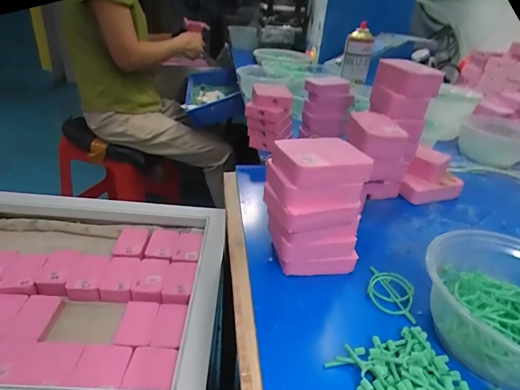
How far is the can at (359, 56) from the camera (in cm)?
83.2
